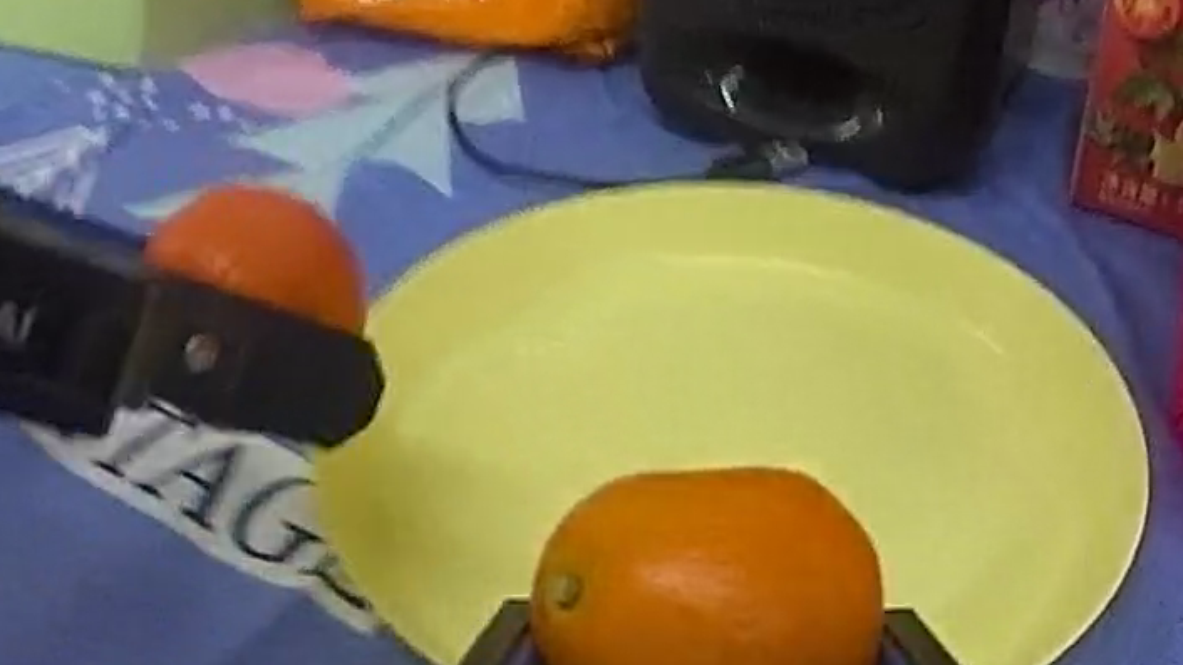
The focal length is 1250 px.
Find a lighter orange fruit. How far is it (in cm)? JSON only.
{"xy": [712, 617], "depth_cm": 11.9}
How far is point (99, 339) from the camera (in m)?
0.128
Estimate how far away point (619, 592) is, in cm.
12.1
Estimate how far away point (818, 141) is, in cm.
39.4
